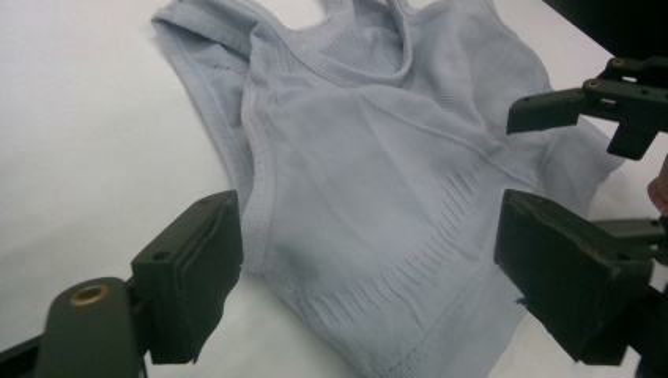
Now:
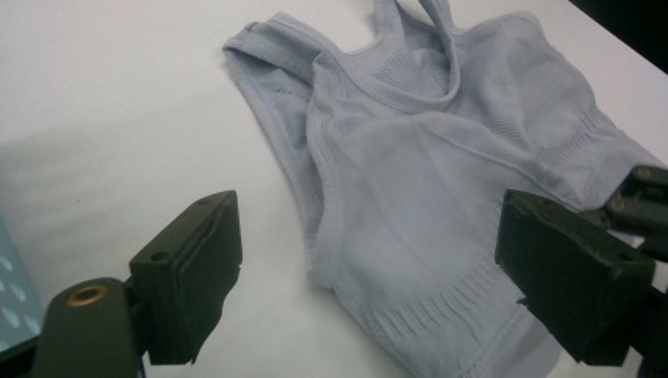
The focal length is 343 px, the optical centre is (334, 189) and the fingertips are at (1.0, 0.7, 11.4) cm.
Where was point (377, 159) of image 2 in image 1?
[314, 134]
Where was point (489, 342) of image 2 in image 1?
[432, 325]
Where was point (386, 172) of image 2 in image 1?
[324, 147]
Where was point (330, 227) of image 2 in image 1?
[257, 205]
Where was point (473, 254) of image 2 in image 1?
[419, 233]
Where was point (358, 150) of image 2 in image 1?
[293, 123]
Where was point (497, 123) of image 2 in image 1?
[446, 98]
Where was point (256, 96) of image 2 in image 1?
[189, 73]
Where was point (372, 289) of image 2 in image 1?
[305, 271]
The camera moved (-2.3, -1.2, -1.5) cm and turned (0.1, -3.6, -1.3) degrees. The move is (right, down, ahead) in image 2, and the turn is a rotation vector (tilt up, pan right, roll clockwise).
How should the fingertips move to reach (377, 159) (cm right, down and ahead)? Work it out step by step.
In image 1: (314, 134)
Lens distortion: small
With the camera's turn undone = (314, 134) rotated by (-0.1, 3.6, 1.3) degrees = (337, 135)
Disparity in x = 337 − 377 = -40 px
Pixels from centre = 337 − 334 = 3 px
Depth = (focal length × move right − pixels from centre × move ahead) ÷ disparity = (343 × (-2.3) − 3 × (-1.5)) ÷ (-40) = (-788.9 − (-4.5)) ÷ (-40) = -784.4 ÷ (-40) = 19.6 cm
Right of the camera = (x − centre x) × depth ÷ focal length = (377 − 334) × 19.6 ÷ 343 = 2.5 cm
Down from the camera = (y − centre y) × depth ÷ focal length = (159 − 189) × 19.6 ÷ 343 = -1.7 cm
From the fingertips = (right, down, depth) − fingertips = (2.5, -1.7, 19.6) − (1.0, 0.7, 11.4) = (1.5, -2.4, 8.2) cm
Between the fingers? no
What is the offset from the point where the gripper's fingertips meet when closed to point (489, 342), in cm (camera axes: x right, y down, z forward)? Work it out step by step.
In image 1: (432, 325)
Lens distortion: small
With the camera's turn undone = (432, 325) rotated by (-0.1, 3.6, 1.3) degrees = (453, 331)
Disparity in x = 453 − 489 = -36 px
Pixels from centre = 453 − 334 = 119 px
Depth = (focal length × move right − pixels from centre × move ahead) ÷ disparity = (343 × (-2.3) − 119 × (-1.5)) ÷ (-36) = (-788.9 − (-178.5)) ÷ (-36) = -610.4 ÷ (-36) = 17.0 cm
Right of the camera ≈ 7.8 cm
Down from the camera ≈ 7.7 cm
From the fingertips = (right, down, depth) − fingertips = (7.8, 7.7, 17.0) − (1.0, 0.7, 11.4) = (6.8, 7.0, 5.6) cm
Between the fingers? no
